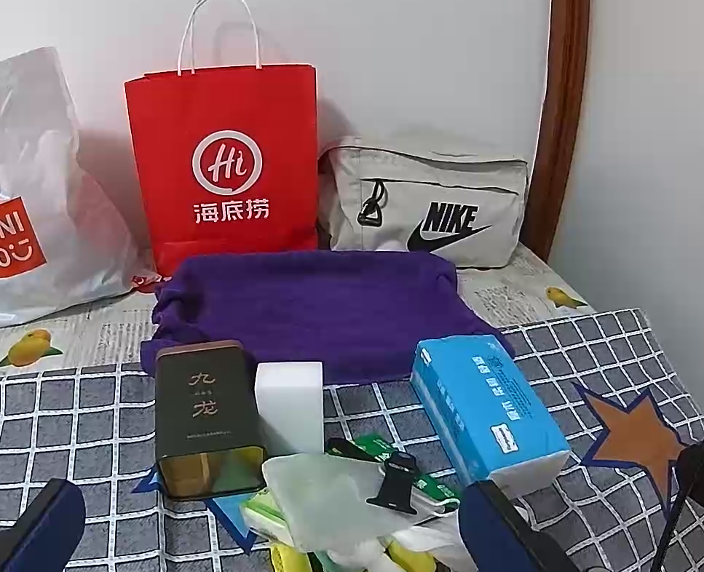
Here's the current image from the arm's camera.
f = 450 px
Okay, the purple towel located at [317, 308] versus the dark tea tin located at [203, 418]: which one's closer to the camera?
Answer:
The nearer one is the dark tea tin.
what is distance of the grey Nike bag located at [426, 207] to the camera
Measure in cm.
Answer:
Depth: 61.6 cm.
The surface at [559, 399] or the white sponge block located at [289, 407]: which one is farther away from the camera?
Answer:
The surface at [559, 399] is deeper.
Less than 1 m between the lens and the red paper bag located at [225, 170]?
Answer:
yes
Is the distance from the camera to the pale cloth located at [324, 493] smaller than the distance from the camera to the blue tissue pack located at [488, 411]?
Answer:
yes
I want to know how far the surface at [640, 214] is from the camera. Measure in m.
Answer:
Depth: 0.661 m.
